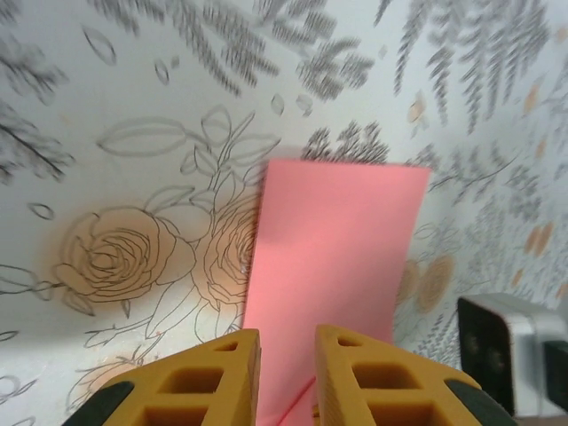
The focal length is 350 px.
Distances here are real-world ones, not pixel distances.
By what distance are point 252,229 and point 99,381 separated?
0.198ft

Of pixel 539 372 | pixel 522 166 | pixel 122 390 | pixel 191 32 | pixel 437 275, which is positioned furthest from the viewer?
pixel 522 166

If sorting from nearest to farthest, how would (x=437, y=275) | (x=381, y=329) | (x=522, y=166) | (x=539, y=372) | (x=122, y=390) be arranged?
1. (x=122, y=390)
2. (x=539, y=372)
3. (x=381, y=329)
4. (x=437, y=275)
5. (x=522, y=166)

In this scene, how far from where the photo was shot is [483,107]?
182 mm

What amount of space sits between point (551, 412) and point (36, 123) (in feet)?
0.609

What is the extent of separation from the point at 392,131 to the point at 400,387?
101 mm

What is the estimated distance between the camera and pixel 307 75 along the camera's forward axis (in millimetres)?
106

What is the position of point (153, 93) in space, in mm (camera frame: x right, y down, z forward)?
(-29, -28, 81)

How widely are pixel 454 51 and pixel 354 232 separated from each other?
9.0cm

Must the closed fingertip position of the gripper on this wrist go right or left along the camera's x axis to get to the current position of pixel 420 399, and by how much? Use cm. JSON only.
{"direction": "right", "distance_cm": 2.1}

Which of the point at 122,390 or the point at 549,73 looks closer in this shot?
the point at 122,390

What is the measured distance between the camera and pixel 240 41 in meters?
0.090

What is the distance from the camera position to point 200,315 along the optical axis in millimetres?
110

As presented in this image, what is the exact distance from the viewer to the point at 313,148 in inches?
4.62

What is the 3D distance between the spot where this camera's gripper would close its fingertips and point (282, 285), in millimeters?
35

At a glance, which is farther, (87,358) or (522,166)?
(522,166)

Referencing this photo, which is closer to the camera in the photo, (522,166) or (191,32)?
(191,32)

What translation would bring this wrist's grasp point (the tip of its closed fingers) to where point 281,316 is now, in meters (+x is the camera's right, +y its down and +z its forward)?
(-0.001, 0.004, 0.039)

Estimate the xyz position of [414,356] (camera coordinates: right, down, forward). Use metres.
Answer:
(0.028, 0.030, 0.072)

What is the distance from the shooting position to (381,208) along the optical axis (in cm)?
15.2

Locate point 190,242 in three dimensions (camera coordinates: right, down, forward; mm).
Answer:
(-26, 8, 99)

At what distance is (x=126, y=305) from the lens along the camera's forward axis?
0.093 meters

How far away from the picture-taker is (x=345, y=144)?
4.96 inches

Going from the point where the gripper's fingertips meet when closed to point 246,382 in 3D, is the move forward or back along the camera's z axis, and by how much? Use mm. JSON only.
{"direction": "back", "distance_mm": 29}

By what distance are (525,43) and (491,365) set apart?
0.555 ft

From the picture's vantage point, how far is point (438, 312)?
0.233m
